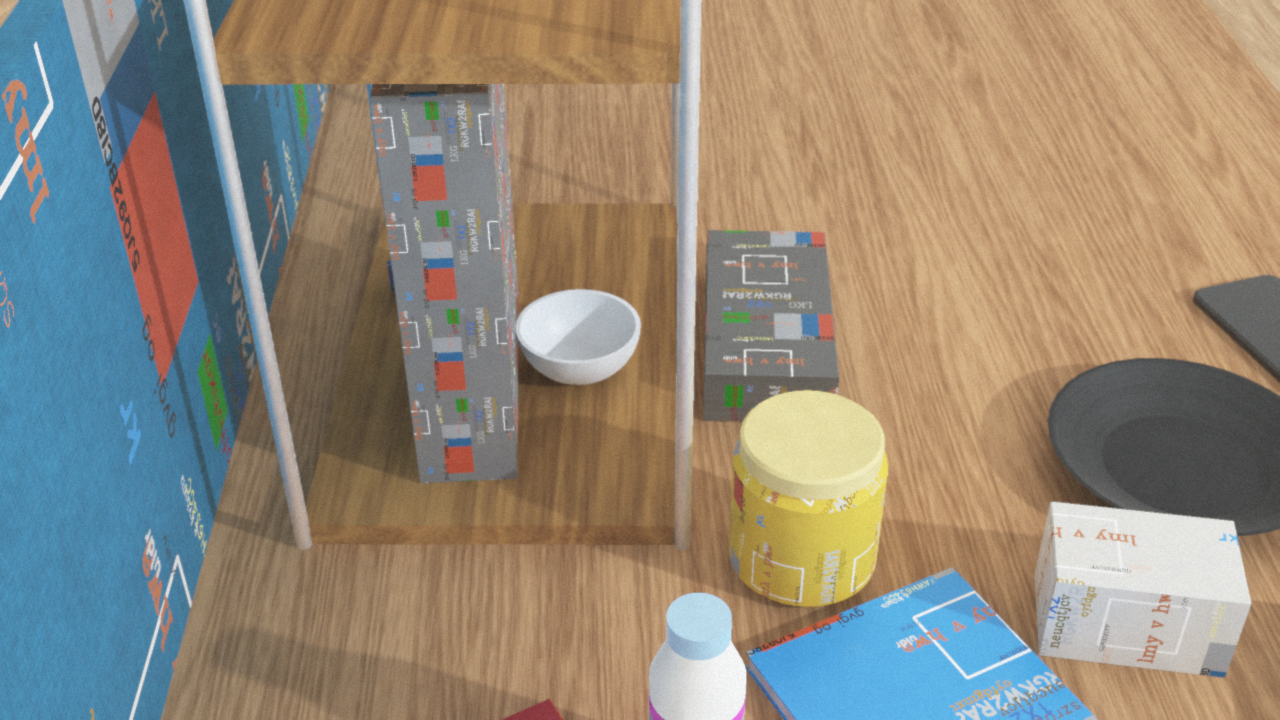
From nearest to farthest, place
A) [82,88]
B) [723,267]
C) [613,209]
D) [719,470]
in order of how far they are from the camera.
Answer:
[82,88], [719,470], [723,267], [613,209]

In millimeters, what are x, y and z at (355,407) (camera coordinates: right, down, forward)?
(-189, 32, 983)

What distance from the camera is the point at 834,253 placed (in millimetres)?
1154

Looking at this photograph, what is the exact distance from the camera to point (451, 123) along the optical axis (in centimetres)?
77.1

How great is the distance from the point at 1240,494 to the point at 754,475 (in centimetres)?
33.2

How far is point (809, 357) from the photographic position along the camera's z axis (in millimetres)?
981

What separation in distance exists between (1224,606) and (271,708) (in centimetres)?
51.3

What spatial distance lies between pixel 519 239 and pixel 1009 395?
1.271 feet

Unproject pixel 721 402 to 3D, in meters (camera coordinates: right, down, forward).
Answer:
(0.054, 0.028, 0.983)

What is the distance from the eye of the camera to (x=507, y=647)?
2.748ft

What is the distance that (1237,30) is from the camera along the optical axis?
3.427 metres

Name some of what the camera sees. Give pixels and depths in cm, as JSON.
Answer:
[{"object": "box", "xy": [453, 272], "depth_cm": 82.8}]

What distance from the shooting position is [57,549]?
2.150 feet

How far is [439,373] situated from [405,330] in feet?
0.119

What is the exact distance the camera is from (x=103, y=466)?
71.9 centimetres

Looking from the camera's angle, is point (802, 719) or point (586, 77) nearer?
point (586, 77)

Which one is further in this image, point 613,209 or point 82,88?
point 613,209

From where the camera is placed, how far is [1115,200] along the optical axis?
1213mm
